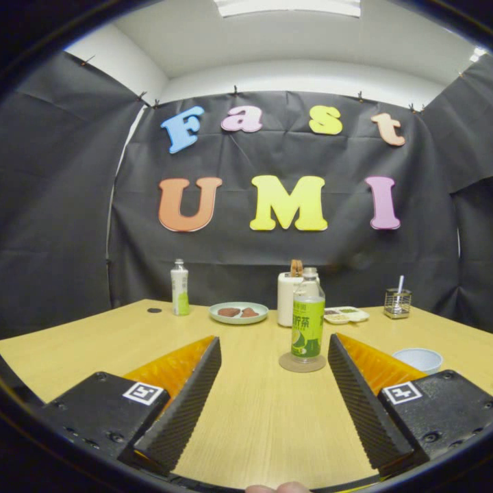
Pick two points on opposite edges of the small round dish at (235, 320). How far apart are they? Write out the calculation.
True size ≈ 18.9 cm
Opposite edges: (209, 313), (267, 313)
Size in the image = 267 − 209 = 58 px
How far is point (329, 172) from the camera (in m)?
0.945
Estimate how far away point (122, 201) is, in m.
0.843
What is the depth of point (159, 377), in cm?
8.1
